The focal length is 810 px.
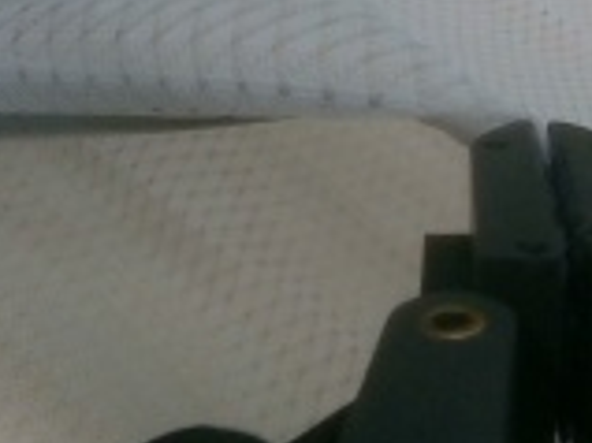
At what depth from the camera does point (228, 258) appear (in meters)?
0.222

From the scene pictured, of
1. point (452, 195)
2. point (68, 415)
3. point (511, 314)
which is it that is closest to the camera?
point (511, 314)

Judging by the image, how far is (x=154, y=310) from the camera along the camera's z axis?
0.701ft

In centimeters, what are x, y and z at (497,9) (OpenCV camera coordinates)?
(7.2, -7.7, 28.1)

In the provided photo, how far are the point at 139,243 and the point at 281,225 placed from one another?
0.119 ft

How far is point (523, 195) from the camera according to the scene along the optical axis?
0.291 ft

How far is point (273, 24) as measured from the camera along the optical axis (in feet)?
0.519

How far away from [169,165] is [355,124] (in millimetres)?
56

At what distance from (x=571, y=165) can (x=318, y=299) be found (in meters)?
0.130

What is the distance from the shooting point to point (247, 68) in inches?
5.96

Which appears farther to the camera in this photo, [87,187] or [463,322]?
[87,187]

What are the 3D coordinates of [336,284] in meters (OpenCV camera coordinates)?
(0.012, 0.017, 0.221)

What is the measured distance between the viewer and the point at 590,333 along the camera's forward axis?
0.250 ft

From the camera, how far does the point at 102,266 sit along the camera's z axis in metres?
0.218

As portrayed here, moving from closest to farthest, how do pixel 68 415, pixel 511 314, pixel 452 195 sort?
pixel 511 314 < pixel 68 415 < pixel 452 195

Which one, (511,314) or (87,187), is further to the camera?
(87,187)

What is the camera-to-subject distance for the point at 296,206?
23.2 cm

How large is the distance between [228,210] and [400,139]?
0.186ft

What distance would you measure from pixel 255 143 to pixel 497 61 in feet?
0.293

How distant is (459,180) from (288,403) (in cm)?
8.4

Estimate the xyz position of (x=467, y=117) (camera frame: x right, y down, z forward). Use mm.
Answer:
(31, -19, 144)

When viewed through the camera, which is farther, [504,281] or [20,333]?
[20,333]

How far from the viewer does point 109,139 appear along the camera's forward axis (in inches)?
9.32
